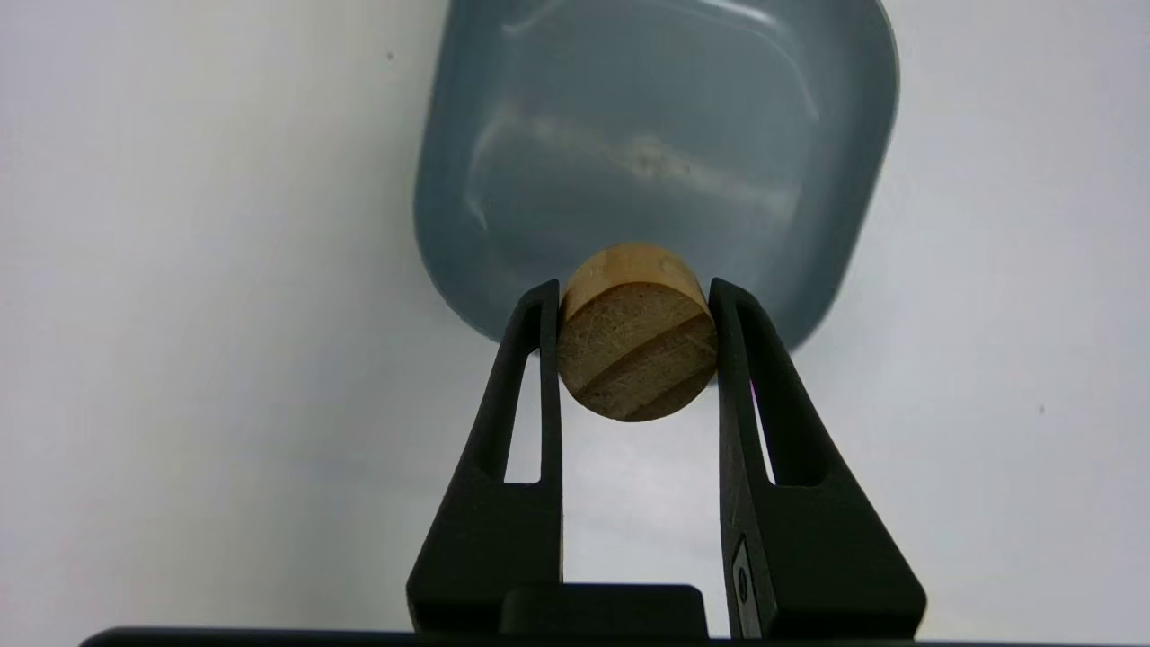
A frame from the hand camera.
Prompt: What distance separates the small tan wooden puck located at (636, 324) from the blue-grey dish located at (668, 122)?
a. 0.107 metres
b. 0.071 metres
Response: a

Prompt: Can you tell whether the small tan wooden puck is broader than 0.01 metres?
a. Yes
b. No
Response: a

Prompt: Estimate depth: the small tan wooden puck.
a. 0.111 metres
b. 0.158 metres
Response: a

